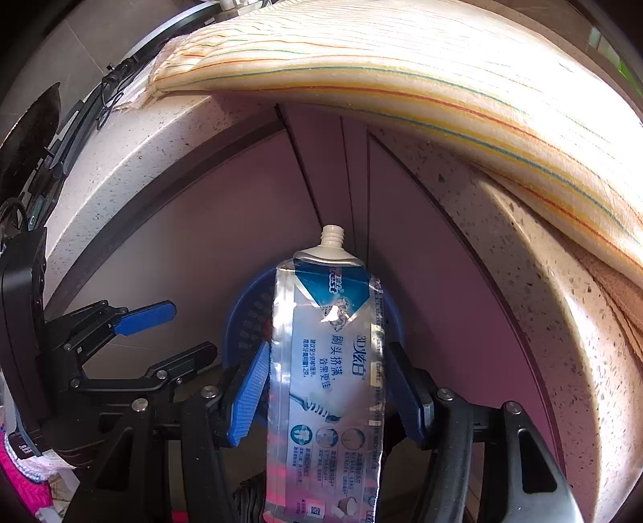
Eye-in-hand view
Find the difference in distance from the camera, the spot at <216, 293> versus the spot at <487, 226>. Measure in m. about 0.258 m
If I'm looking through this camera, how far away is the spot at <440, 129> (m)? about 0.061 m
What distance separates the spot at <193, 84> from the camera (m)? about 0.103 m
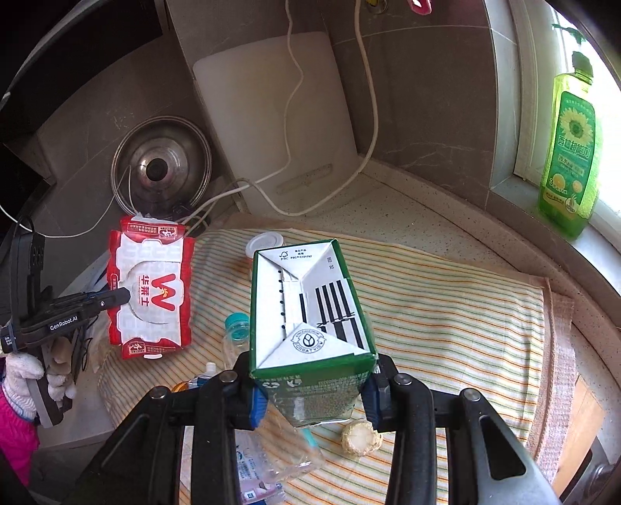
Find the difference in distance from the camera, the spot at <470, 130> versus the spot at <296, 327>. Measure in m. about 0.154 m
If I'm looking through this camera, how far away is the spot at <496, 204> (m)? about 0.259 m
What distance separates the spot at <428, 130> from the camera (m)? about 0.304 m
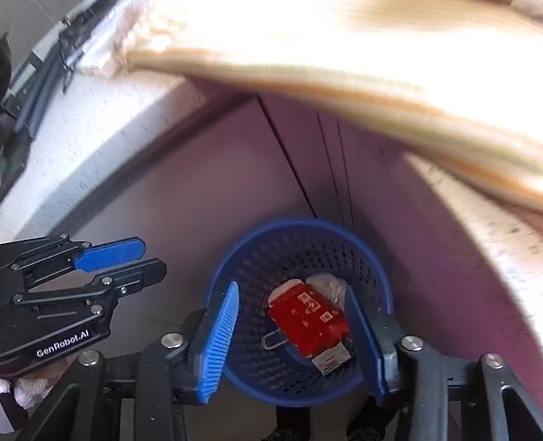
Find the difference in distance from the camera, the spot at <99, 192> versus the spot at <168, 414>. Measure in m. about 0.187 m
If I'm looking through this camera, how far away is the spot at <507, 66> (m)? about 0.079 m
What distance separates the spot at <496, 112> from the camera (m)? about 0.077 m
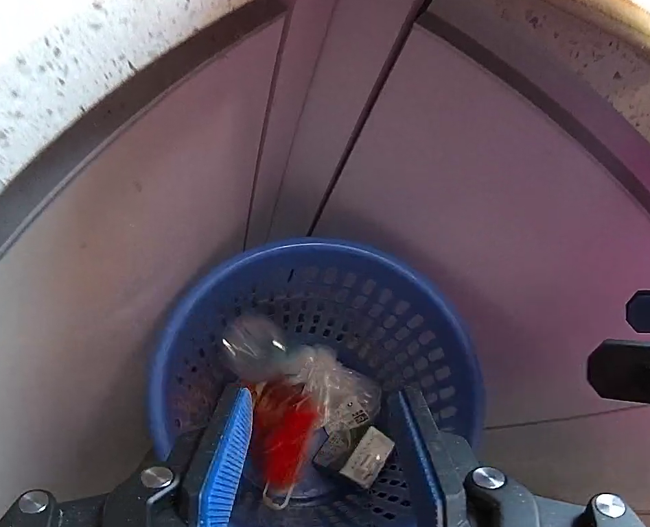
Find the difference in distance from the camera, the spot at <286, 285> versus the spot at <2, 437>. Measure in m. about 0.199 m
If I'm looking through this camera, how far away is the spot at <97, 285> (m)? about 0.192 m
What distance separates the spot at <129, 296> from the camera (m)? about 0.231 m
